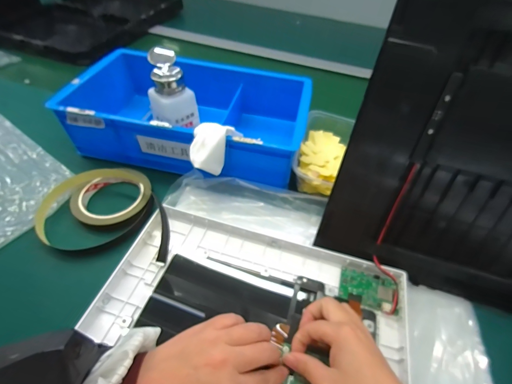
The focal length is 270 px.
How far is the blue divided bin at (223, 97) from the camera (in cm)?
43.4
